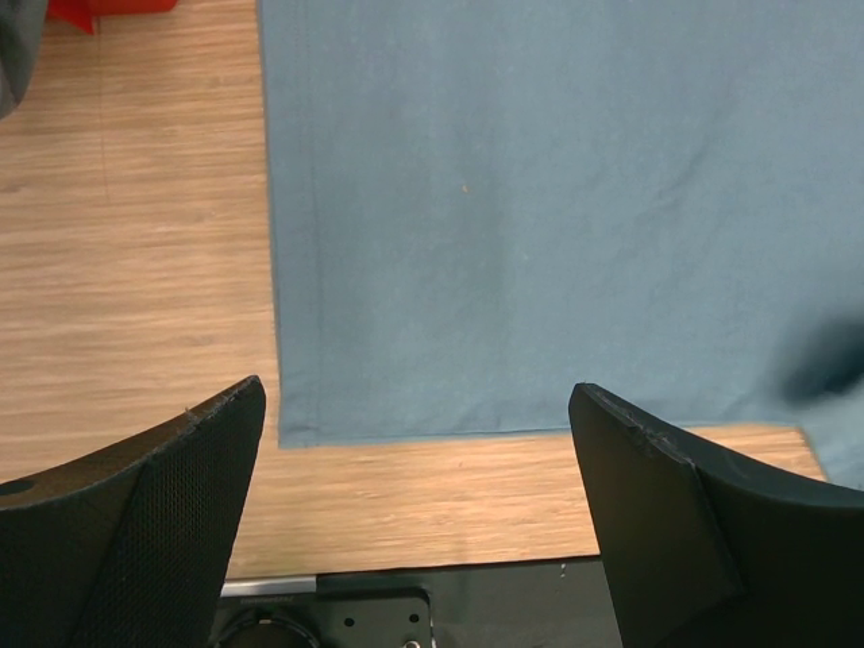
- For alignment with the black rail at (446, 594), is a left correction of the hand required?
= No.
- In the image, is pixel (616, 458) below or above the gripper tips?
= Below.
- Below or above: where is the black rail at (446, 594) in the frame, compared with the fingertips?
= Below.
